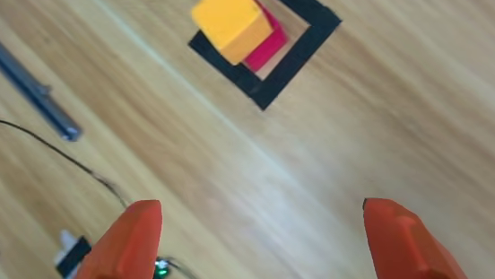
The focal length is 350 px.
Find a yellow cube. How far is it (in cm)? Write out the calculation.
Pixel: (228, 15)
Edges: (209, 39), (254, 1)
Size in pixels = sqrt((254 - 209)^2 + (39 - 1)^2) = 59 px
Real size: about 4.0 cm
Distance = focal length * real size / size in pixels = 350 * 4.0 / 59 = 23.7 cm
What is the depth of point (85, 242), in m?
0.38
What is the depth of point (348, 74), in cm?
30.3
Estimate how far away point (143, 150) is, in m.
0.36
